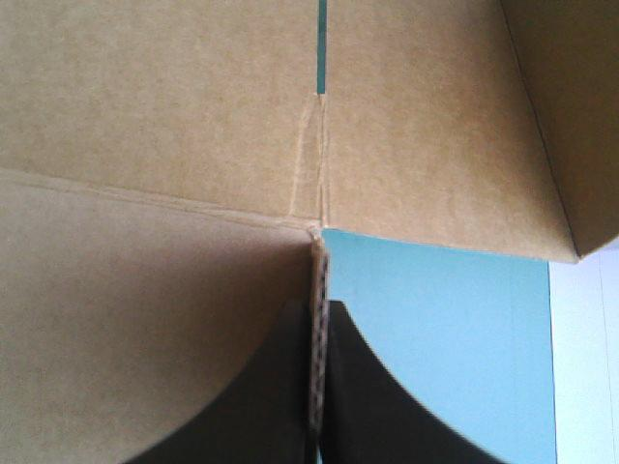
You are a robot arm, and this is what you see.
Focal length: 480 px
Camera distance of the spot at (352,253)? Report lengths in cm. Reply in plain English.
Seen from the camera, the spot at (352,253) lies at a depth of 28.8 cm.
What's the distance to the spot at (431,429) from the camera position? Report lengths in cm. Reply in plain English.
The depth of the spot at (431,429) is 6.8 cm.
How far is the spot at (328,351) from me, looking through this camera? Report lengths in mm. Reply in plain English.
The estimated depth of the spot at (328,351) from the camera is 92 mm.
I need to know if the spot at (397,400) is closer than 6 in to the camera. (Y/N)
Y
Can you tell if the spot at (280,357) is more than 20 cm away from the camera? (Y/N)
N
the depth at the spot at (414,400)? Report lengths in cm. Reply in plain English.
In this image, the depth of the spot at (414,400) is roughly 7.6 cm.
